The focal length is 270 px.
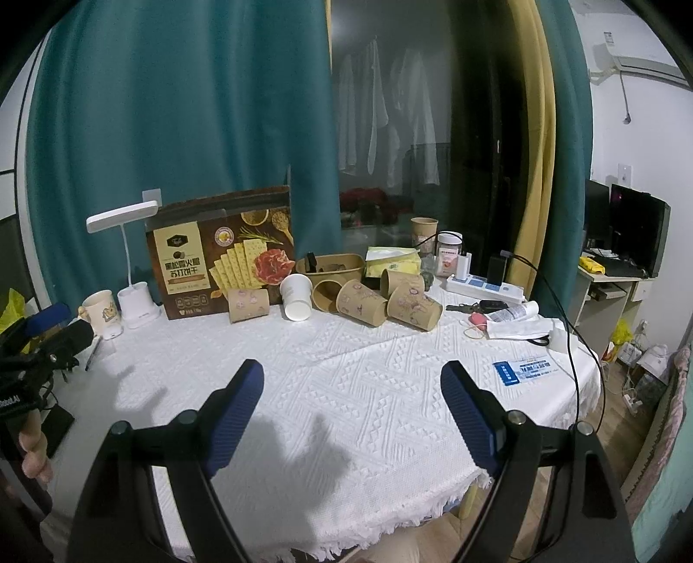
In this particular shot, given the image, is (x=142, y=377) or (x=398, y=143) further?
(x=398, y=143)

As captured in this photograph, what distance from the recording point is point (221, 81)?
0.442 meters

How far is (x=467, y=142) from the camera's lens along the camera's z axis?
3.419 ft

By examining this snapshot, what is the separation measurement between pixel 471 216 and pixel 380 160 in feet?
1.651

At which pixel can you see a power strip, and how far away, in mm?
(485, 288), 565 mm

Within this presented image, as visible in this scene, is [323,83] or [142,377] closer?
[142,377]

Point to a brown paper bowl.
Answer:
(336, 266)

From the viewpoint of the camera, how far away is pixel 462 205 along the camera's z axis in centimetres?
117.8

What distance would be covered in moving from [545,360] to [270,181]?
71.9 centimetres

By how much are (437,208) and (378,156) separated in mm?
454

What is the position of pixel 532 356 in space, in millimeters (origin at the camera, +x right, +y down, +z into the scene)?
(326, 118, 380)

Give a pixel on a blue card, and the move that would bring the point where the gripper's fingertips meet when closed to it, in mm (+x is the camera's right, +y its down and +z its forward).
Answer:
(524, 370), offset (287, 97, 225)

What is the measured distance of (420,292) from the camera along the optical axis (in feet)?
1.601

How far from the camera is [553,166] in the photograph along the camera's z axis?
0.707 meters

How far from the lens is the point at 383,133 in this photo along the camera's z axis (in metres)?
1.058

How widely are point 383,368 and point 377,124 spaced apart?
3.524 feet

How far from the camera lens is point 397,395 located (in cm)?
34.9

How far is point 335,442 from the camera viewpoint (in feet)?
0.928

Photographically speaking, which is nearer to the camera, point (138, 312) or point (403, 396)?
point (403, 396)

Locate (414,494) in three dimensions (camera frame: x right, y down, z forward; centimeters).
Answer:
(6.9, 21.6, 21.3)
